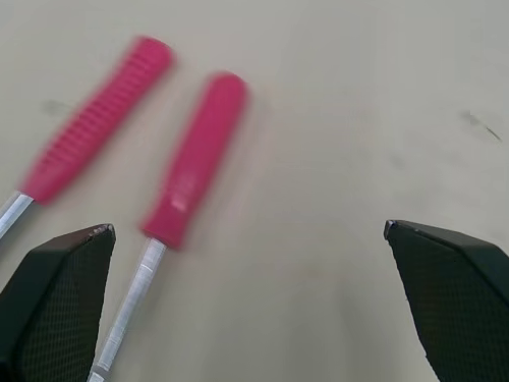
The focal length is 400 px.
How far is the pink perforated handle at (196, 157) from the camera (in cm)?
16.7
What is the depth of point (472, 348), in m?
0.07
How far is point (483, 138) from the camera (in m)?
0.17
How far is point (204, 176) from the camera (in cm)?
16.7
